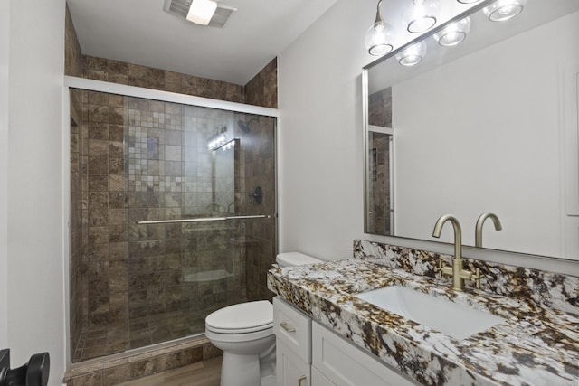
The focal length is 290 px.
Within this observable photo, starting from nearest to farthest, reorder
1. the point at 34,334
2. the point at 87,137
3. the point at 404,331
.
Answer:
the point at 404,331 < the point at 34,334 < the point at 87,137

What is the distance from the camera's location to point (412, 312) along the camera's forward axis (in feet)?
3.64

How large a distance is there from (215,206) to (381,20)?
170 cm

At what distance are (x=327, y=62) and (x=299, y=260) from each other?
4.48 feet

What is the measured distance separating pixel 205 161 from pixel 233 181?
0.28m

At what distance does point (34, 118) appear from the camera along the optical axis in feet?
3.75

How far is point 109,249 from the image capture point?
8.03 feet

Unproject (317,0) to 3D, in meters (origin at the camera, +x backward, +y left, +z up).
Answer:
(-1.89, -0.18, 1.24)

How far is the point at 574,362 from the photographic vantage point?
604 mm

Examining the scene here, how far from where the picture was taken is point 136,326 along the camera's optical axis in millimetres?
2137

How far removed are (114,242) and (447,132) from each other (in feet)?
8.24

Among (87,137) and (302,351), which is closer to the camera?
(302,351)

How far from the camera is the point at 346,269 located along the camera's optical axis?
1.37 meters

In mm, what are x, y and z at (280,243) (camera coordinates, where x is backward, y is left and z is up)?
(-2605, 76, -450)

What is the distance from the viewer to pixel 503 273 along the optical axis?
1.01 metres

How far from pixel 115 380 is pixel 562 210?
2.47 metres

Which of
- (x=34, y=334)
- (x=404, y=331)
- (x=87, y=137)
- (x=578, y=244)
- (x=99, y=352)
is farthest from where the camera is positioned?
(x=87, y=137)

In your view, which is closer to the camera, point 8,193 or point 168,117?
point 8,193

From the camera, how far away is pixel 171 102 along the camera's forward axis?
7.15 feet

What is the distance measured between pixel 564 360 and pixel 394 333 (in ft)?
1.09

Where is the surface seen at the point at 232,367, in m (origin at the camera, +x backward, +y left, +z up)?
(-1.71, 0.34, -1.02)

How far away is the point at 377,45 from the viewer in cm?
140

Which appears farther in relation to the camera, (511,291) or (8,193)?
(511,291)
